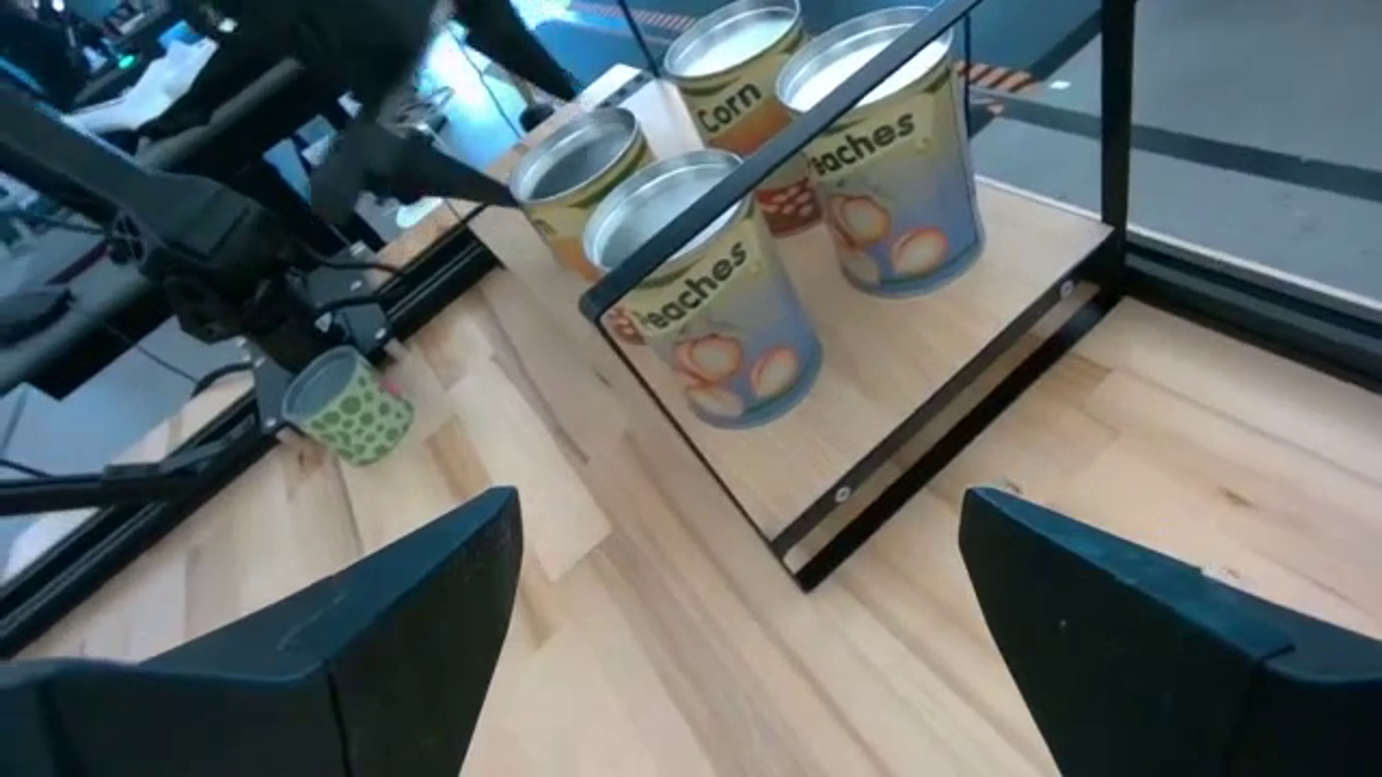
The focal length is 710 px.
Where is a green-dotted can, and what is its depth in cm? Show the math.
Position in the image: (342, 402)
Opposite edges: (305, 370), (390, 450)
Size in pixels = √((390 − 305)² + (450 − 370)²) = 117 px
True size ≈ 8.2 cm
Depth = focal length × true size / size in pixels = 710 × 8.2 / 117 = 49.8 cm
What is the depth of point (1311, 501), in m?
0.24
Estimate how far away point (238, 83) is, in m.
0.77
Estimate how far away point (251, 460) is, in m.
0.56
